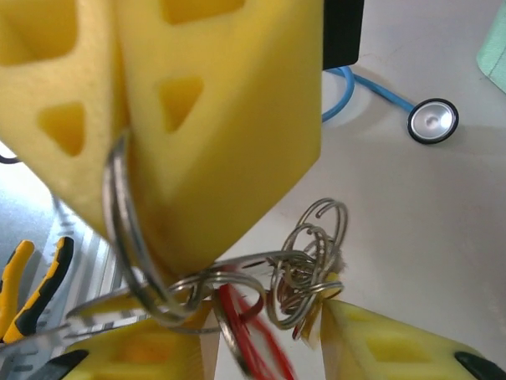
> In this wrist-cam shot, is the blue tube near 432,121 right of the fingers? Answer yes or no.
yes
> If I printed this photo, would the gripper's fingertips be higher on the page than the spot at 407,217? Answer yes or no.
no
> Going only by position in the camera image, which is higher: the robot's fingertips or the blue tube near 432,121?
the blue tube near 432,121
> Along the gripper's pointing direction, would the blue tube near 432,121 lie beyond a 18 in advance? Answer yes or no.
no
